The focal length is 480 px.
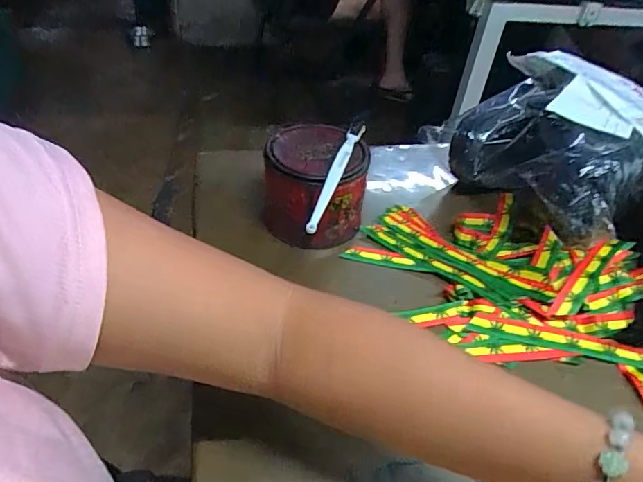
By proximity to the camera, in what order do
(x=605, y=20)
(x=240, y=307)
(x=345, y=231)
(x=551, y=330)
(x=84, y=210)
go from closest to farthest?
1. (x=84, y=210)
2. (x=240, y=307)
3. (x=551, y=330)
4. (x=345, y=231)
5. (x=605, y=20)

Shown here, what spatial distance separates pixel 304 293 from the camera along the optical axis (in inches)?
11.12

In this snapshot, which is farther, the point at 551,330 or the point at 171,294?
the point at 551,330

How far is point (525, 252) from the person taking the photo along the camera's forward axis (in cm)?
48.6

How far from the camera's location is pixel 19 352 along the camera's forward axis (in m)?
0.204

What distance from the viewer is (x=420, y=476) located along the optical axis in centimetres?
33.3

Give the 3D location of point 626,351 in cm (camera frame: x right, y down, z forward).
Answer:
(26.6, 9.7, 42.3)

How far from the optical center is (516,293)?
448mm

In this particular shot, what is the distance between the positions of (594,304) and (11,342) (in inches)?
18.45

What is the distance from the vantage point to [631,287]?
46.2cm

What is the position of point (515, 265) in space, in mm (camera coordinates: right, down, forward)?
(191, 24, 476)

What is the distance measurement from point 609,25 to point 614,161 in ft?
3.595

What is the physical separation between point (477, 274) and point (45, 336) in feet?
1.252

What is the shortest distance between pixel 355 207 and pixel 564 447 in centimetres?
31.0

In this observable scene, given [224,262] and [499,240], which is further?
[499,240]

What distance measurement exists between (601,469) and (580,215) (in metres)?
0.283

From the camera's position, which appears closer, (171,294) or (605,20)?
(171,294)

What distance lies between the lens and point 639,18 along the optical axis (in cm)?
127.6

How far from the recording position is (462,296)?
0.456 m

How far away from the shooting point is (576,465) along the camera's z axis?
211 mm

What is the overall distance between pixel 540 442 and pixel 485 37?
1.307 meters

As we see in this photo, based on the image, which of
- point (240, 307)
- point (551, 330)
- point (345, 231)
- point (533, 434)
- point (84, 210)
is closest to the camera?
point (84, 210)

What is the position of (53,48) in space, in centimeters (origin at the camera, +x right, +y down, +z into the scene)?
(-31.6, -22.7, 56.2)
